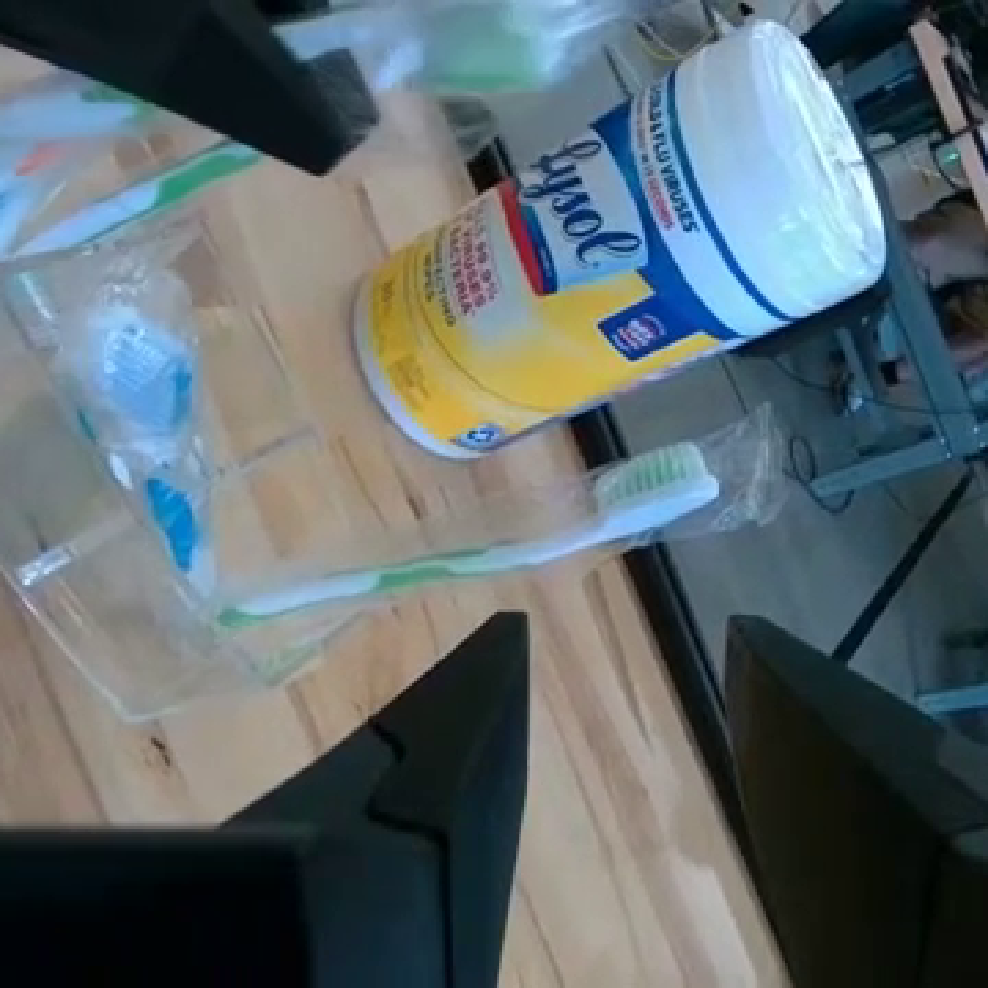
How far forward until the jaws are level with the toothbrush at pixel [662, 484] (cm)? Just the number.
9.4
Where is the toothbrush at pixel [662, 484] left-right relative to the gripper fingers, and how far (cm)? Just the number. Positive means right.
1.6
